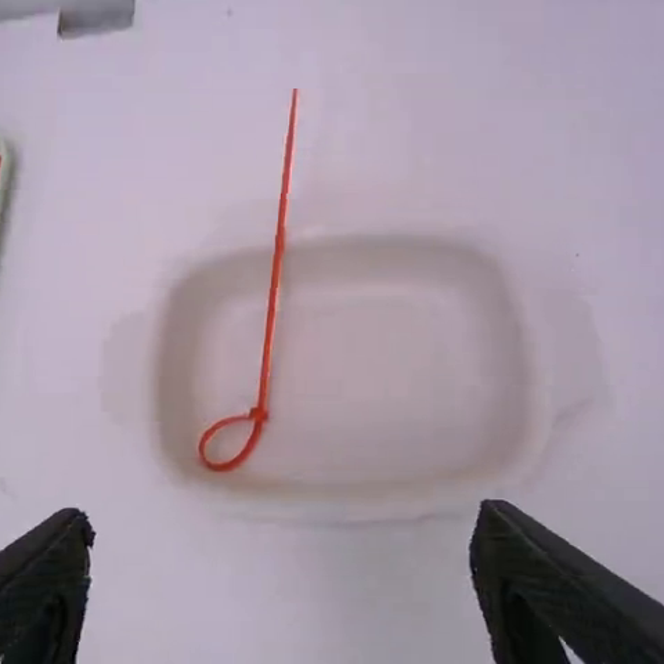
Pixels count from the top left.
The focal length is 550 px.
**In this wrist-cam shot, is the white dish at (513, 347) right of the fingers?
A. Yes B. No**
A

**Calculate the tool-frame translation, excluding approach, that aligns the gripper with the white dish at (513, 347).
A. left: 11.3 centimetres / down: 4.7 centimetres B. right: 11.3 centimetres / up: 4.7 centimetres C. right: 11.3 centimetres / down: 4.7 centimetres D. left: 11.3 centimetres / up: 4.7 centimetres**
C

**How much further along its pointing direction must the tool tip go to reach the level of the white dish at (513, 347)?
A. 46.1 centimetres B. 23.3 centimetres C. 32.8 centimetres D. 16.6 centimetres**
D

